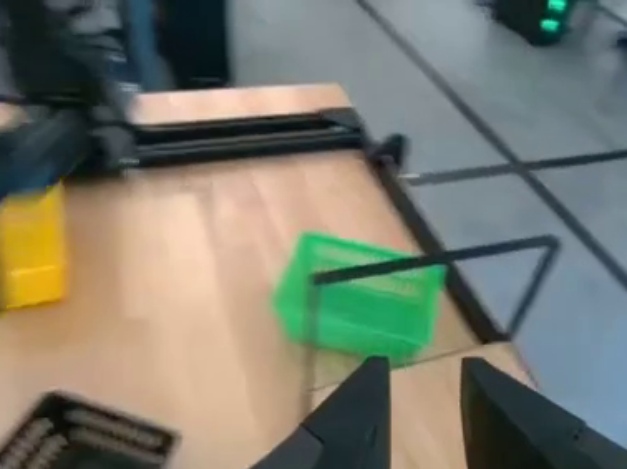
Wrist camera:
Query: How far to the left or right of where the gripper is pointing is the black basket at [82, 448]?
a) 252mm to the left
b) 252mm to the right
Result: a
Query: up or down, tool frame, gripper line to the black basket, how far
a) 211mm up
b) 211mm down
Result: b
Query: Advance the TCP 160mm along its approach direction: would it remain short of the black basket?
a) No
b) Yes
Result: b
